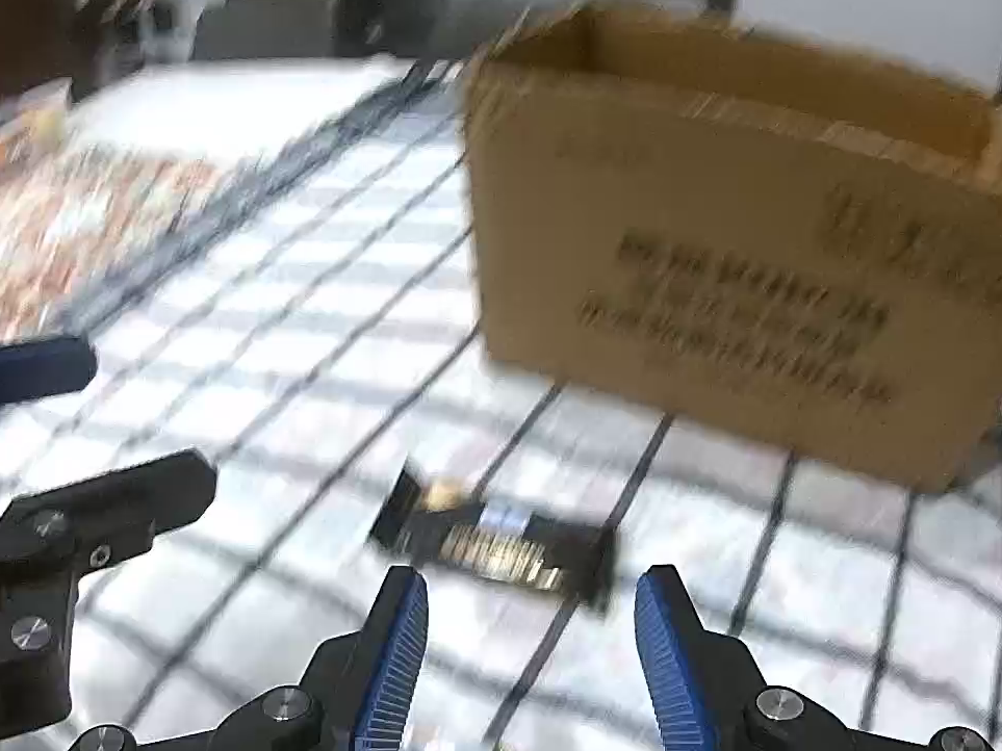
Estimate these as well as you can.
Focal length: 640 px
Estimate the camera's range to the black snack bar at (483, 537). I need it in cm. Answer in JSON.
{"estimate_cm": 24.1}
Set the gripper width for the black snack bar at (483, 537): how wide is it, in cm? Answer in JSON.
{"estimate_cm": 3.1}
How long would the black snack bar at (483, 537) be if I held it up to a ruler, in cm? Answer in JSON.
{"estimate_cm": 9.3}
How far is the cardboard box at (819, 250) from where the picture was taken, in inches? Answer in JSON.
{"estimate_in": 7.8}
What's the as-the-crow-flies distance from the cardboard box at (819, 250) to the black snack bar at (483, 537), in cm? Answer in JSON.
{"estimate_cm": 16.1}
